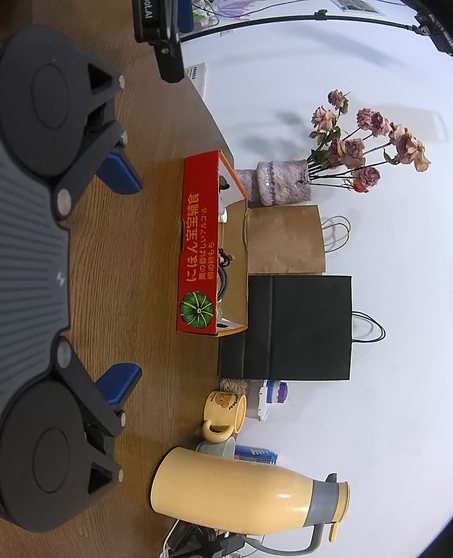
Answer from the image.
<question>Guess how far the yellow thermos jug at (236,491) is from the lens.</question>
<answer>Roughly 0.29 m</answer>
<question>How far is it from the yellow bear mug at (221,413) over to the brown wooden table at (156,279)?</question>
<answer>Roughly 0.35 m</answer>
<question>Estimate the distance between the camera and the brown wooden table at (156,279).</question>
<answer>Roughly 0.38 m</answer>
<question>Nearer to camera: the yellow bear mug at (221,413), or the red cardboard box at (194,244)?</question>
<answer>The red cardboard box</answer>
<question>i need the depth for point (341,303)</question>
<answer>Roughly 0.56 m</answer>
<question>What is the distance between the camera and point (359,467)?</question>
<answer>Roughly 0.52 m</answer>
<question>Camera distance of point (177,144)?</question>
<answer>Roughly 0.44 m</answer>
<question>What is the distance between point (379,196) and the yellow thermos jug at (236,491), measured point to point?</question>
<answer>Roughly 0.85 m</answer>
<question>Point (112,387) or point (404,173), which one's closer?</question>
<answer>Point (112,387)</answer>
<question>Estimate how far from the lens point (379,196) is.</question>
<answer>Roughly 0.65 m</answer>
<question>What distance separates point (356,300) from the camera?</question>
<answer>Roughly 0.64 m</answer>
